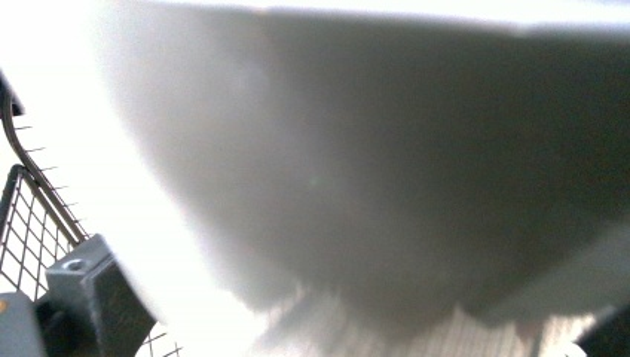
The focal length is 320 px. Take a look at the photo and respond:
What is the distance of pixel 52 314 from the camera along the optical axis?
0.059m

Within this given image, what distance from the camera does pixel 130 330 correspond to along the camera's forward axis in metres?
0.067

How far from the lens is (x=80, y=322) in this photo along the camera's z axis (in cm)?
5.9

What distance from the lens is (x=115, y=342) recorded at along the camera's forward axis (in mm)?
63
